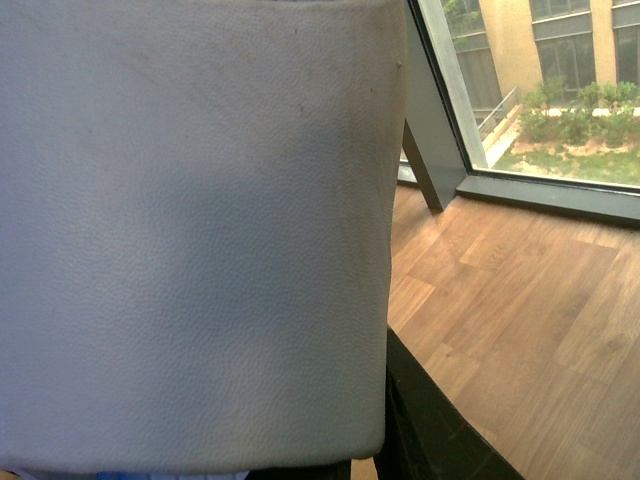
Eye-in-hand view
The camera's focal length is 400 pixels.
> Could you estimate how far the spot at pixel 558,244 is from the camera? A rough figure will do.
Maybe 95 centimetres.
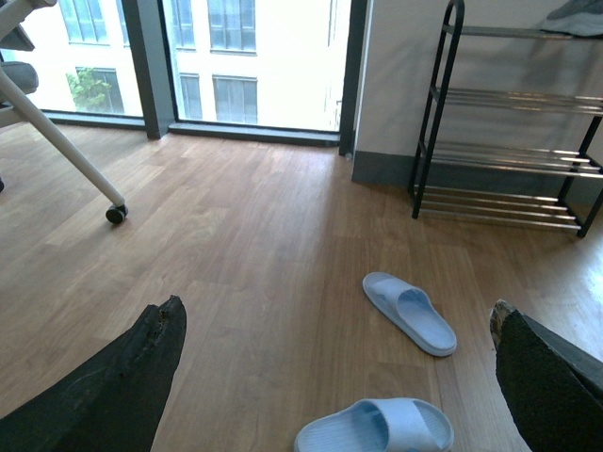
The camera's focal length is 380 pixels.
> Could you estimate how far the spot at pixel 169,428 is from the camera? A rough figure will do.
Maybe 58 centimetres.
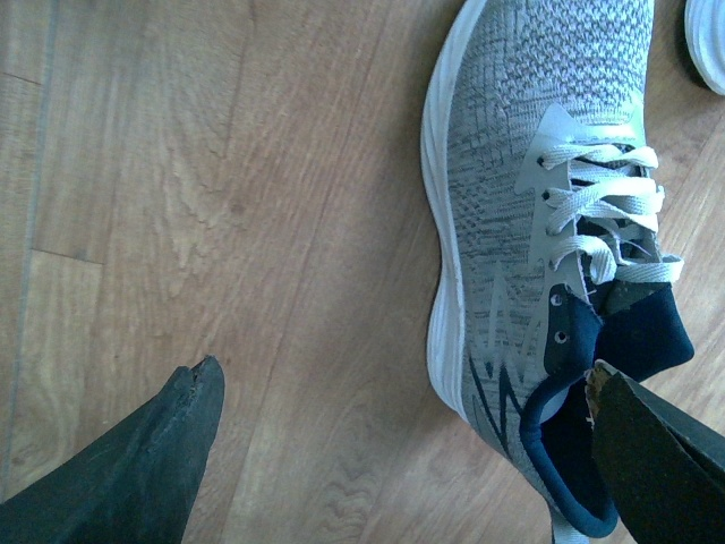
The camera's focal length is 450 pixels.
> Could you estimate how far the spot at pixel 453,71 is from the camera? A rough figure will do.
Maybe 21 centimetres.
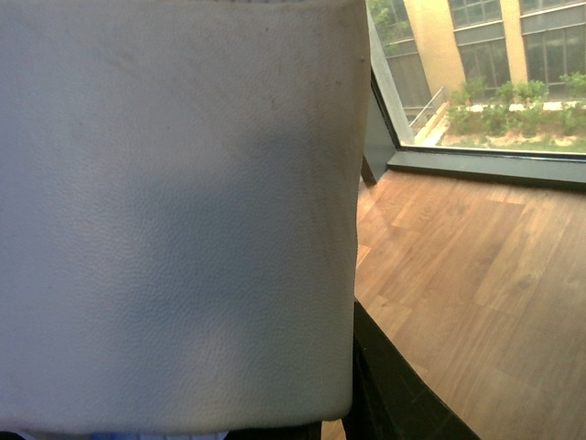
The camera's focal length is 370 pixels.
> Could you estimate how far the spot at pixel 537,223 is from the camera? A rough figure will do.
Maybe 90 centimetres.
